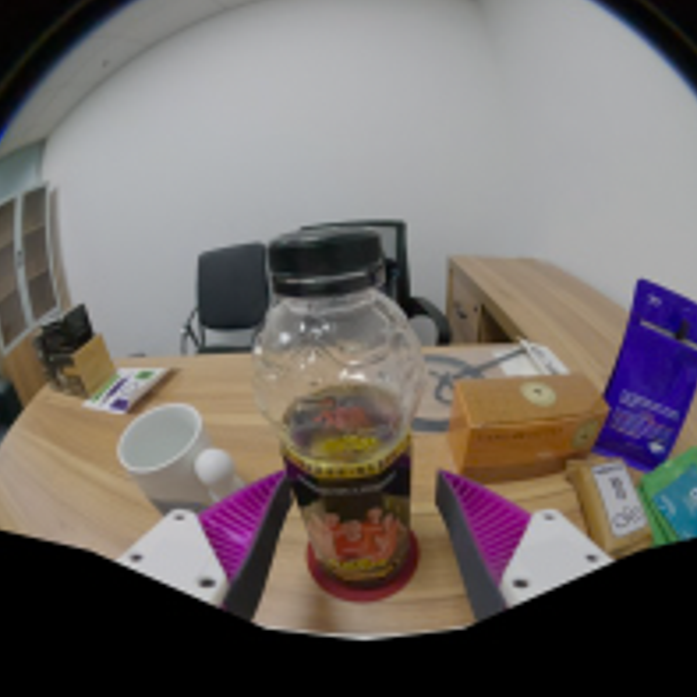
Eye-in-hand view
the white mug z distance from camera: 0.25 meters
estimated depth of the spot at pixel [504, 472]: 0.24 meters
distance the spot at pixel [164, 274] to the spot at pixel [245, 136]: 0.91 meters
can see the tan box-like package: yep
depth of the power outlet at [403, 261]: not in this picture
